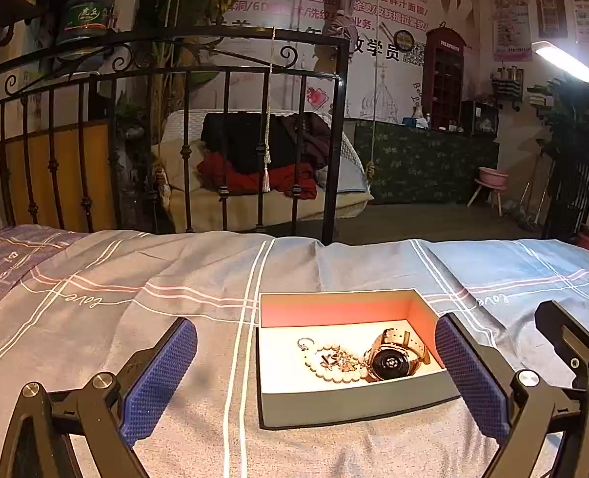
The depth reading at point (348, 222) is 212.4 cm.
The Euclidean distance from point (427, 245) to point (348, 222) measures 155.4 cm.
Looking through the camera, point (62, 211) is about 74.0 cm away.
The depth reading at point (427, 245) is 58.0 cm.
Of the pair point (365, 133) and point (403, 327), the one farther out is point (365, 133).
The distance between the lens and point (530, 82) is 208.0 cm.
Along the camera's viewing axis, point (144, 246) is 49.9 cm out.
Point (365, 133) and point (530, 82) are 202.8 cm apart.
